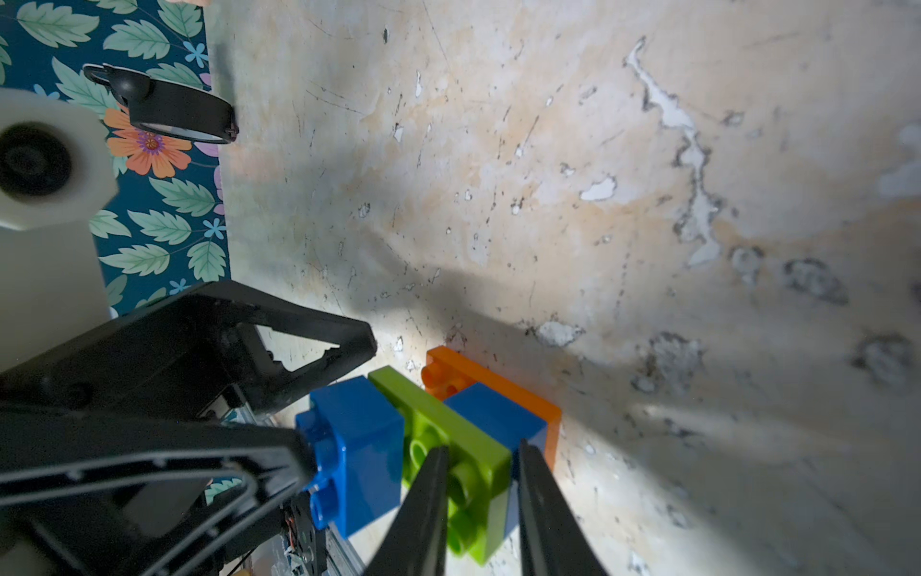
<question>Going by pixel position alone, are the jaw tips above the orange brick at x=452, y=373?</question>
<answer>No.</answer>
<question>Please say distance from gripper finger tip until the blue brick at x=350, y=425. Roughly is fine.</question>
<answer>4 centimeters away.</answer>
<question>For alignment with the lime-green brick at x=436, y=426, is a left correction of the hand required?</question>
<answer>Yes.</answer>
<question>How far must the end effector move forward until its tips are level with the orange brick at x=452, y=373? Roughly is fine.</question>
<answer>About 4 centimeters, forward only.</answer>
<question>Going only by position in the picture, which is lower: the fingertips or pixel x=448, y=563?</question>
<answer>Pixel x=448, y=563 is lower in the picture.</answer>
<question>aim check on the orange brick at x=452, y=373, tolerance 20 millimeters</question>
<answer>Yes.</answer>
